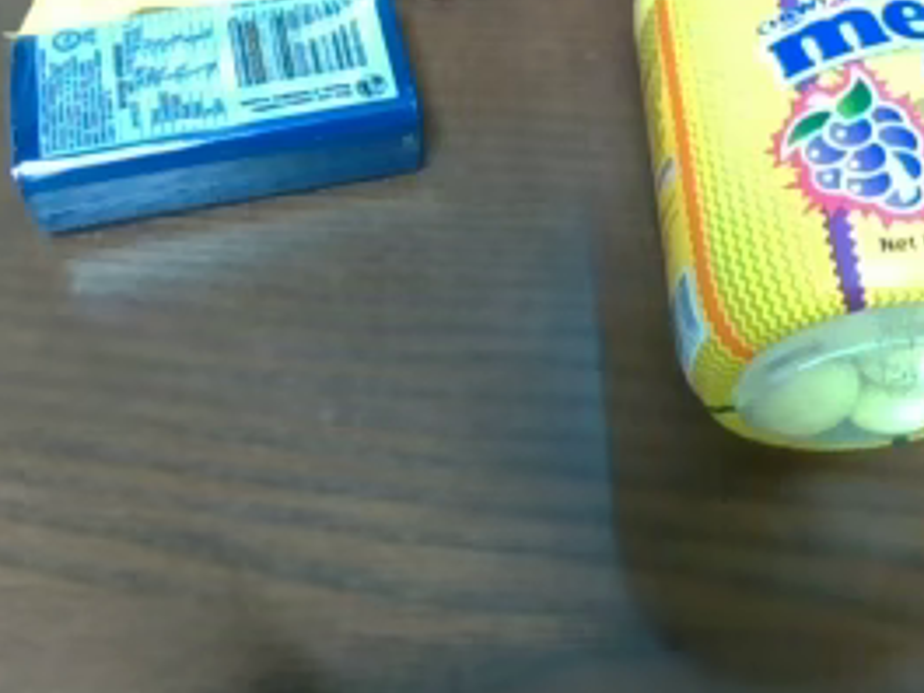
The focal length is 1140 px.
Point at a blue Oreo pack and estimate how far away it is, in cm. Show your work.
Position in the image: (215, 103)
Opposite edges: (12, 139), (408, 70)
Span in the image = sqrt((408 - 12)^2 + (139 - 70)^2) = 402 px
Physical span: about 7.6 cm
Distance from the camera = focal length * physical span / span in the image = 1140 * 7.6 / 402 = 21.6 cm
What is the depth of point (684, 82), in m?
0.182
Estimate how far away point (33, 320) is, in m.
0.221
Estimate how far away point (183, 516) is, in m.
0.199
